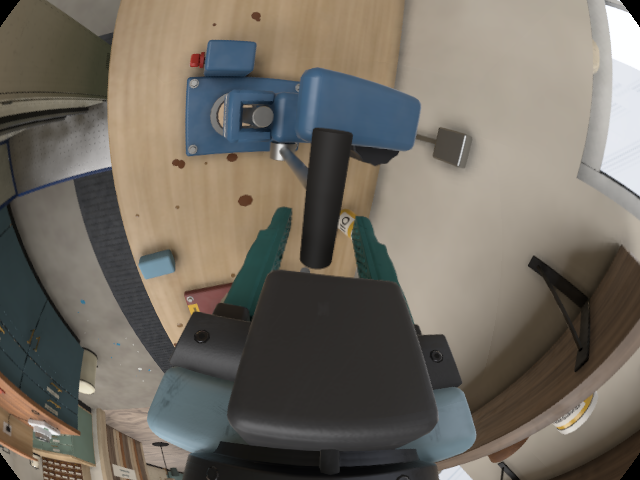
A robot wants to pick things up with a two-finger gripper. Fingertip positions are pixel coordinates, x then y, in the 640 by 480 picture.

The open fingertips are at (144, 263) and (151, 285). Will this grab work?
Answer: No

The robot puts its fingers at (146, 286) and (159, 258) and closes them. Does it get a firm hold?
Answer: No

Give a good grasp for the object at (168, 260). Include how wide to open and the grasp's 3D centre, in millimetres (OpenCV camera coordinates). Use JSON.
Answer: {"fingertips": [[156, 243], [170, 275]], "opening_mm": 90, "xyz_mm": [-349, 45, 435]}

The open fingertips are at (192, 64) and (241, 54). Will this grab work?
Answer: No

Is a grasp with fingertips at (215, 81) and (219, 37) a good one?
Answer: Yes

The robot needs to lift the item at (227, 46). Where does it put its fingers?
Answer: [[228, 80], [232, 38]]

